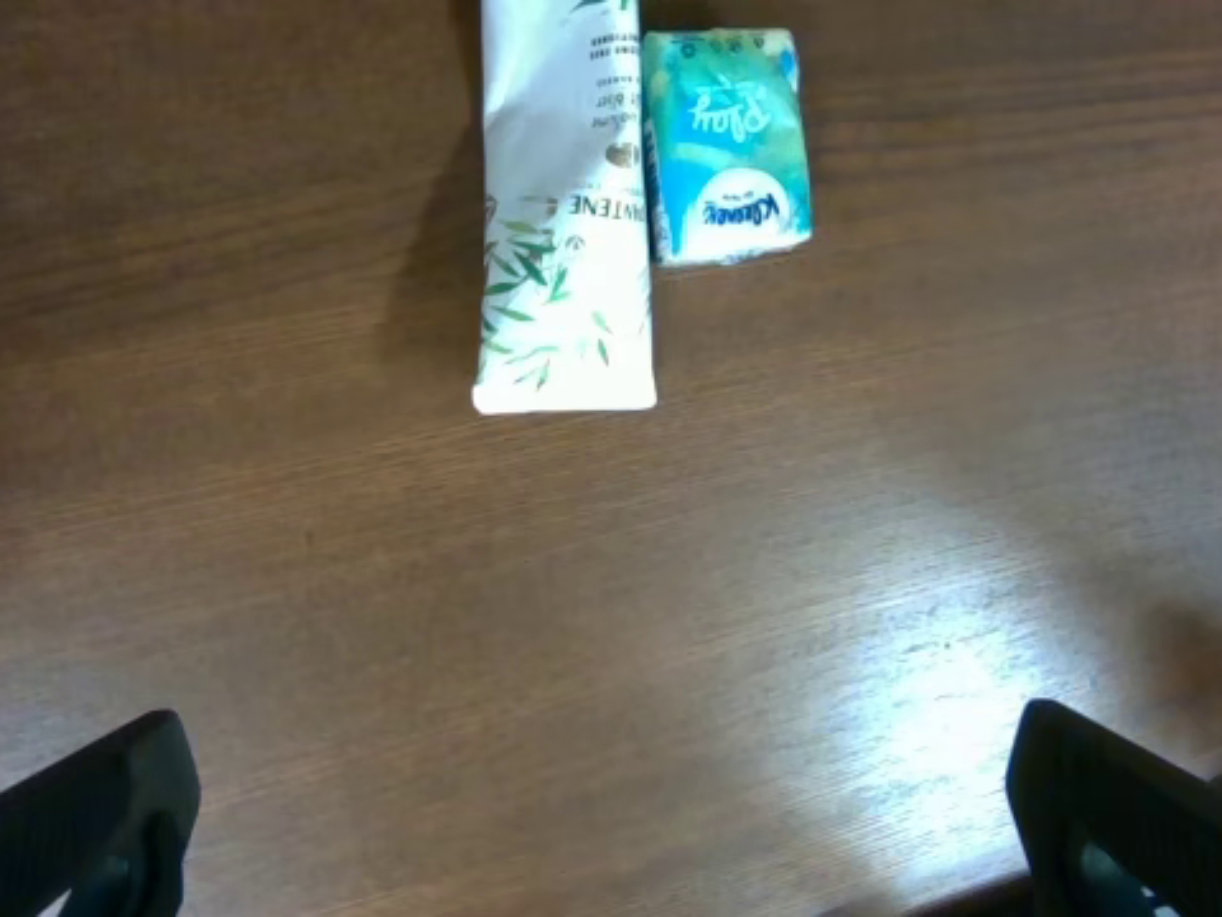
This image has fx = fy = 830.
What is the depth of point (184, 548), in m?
0.284
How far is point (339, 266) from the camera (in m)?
0.286
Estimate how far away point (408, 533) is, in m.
0.301
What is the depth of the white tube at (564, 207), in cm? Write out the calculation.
Physical size ~ 5.3 cm
Edges: (487, 207), (645, 207)
Size in pixels = 645 - 487 = 158 px
Distance from the camera = focal length * physical size / size in pixels = 830 * 5.3 / 158 = 27.8 cm
